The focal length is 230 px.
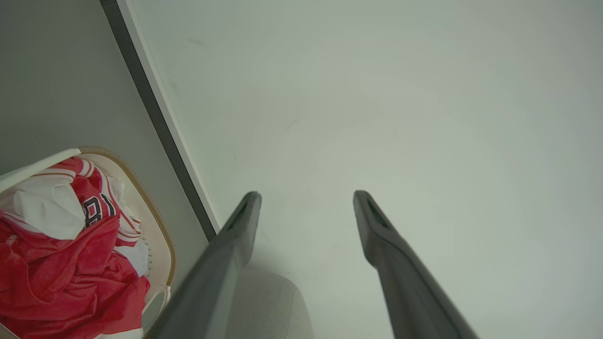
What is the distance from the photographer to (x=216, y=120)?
0.582 meters

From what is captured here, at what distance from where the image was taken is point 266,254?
819 millimetres

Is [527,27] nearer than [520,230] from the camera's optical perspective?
Yes

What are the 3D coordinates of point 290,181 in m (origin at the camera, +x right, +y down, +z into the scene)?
(-0.032, 0.003, 0.649)

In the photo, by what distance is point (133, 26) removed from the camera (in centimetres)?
48.0

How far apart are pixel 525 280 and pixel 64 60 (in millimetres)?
1362

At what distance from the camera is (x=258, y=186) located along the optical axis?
26.34 inches

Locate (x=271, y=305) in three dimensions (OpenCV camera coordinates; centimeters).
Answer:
(-8.1, 33.4, 61.1)

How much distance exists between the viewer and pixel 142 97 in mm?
568

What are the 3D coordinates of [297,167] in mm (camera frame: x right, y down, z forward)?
(-10, -35, 622)

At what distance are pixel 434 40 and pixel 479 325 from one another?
1.038m

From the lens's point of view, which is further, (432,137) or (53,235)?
(432,137)

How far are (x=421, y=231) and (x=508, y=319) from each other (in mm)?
612

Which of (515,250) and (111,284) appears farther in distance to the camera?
(515,250)

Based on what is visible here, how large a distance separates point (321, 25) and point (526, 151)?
553mm

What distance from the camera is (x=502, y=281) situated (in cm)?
74.6

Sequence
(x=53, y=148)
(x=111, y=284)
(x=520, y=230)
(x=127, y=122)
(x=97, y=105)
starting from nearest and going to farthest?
1. (x=111, y=284)
2. (x=53, y=148)
3. (x=97, y=105)
4. (x=127, y=122)
5. (x=520, y=230)

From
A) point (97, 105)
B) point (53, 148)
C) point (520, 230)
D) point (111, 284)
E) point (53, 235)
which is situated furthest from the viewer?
point (520, 230)

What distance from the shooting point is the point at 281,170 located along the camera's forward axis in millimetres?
634

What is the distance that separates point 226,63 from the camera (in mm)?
510

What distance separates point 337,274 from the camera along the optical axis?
824 mm

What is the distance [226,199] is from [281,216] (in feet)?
0.587

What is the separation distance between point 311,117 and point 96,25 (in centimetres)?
50.0
